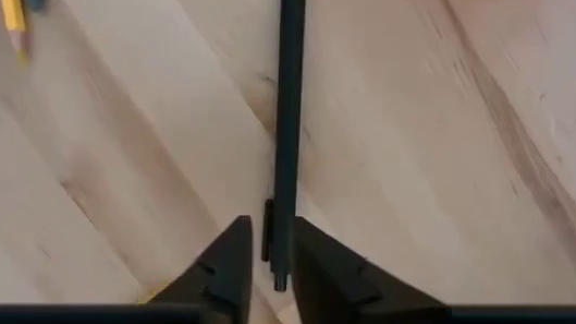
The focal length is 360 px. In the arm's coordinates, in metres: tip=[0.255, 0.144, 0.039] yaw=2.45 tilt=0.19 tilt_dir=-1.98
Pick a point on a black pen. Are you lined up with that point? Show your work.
Black pen: pixel (288, 100)
Spot straight below the gripper: (271, 192)
Offset right in the picture ~ 0.007 m
Offset up in the picture ~ 0.039 m
Picture right, in the arm's axes = (cos(yaw), sin(yaw)) = (cos(2.45), sin(2.45)) = (-0.770, 0.638)
Picture up, in the arm's axes = (-sin(yaw), cos(yaw)) = (-0.638, -0.770)
Move = offset right * picture right + offset up * picture up = 0.007 * (-0.770, 0.638) + 0.039 * (-0.638, -0.770) = (-0.030, -0.026) m
New position = tip + move = (0.255, 0.144) + (-0.030, -0.026) = (0.225, 0.118) m
Distance to move = sqrt((-0.030)**2 + (-0.026)**2) = 0.040 m
Lined up (within 0.02 m)? 0.040 >= 0.02, so no
